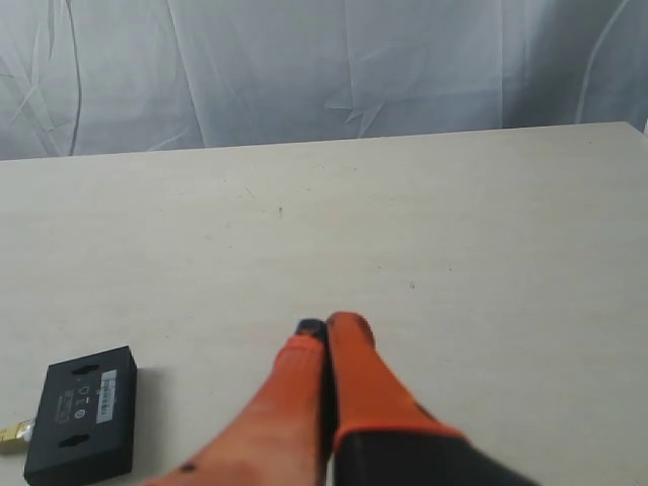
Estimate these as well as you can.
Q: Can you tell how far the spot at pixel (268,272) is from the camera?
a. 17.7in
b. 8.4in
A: a.
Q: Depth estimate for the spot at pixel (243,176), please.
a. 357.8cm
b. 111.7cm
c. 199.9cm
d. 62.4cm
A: d.
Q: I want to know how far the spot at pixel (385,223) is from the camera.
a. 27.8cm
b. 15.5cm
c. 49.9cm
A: c.
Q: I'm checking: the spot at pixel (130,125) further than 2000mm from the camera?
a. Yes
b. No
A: b.
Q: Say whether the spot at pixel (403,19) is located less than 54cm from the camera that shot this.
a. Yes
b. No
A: b.
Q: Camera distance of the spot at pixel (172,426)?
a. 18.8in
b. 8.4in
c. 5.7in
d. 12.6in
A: d.
